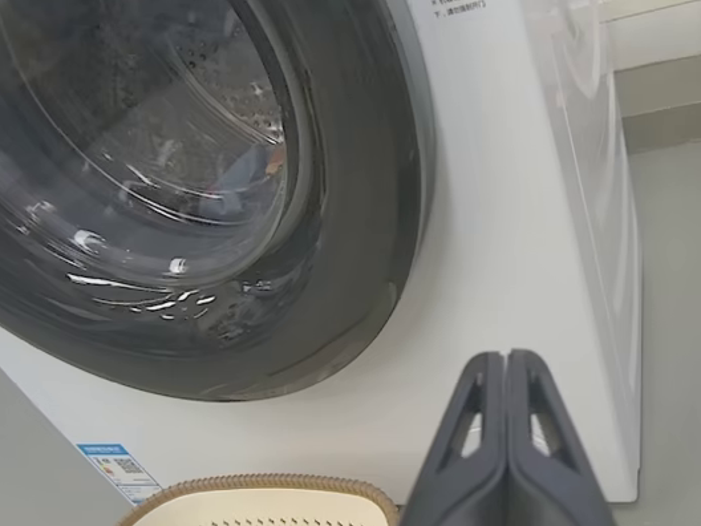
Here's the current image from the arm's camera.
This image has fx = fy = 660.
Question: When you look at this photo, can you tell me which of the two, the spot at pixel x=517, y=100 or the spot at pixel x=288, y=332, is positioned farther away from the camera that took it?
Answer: the spot at pixel x=288, y=332

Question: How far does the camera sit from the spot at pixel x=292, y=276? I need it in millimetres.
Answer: 442 mm

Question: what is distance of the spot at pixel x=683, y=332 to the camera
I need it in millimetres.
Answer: 670 mm

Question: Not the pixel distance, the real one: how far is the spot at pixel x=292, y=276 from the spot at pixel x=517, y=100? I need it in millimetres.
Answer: 187 mm

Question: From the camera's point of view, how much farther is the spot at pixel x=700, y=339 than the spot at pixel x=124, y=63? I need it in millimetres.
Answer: 151 mm

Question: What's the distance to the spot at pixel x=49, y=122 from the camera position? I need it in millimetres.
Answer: 559 mm

